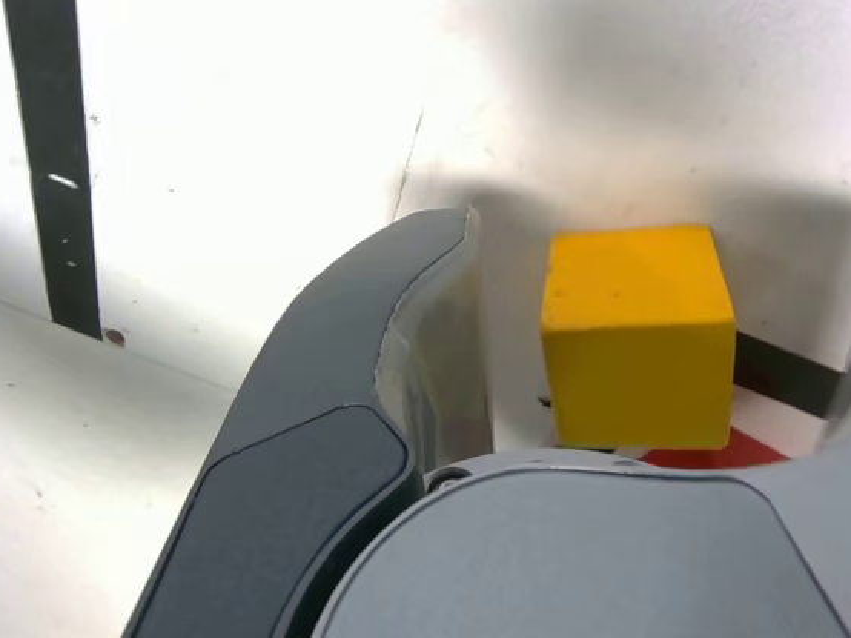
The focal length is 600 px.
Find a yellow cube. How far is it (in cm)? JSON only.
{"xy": [638, 322], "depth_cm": 12.6}
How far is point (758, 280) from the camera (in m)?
0.16
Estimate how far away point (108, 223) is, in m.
0.19
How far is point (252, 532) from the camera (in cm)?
6.3
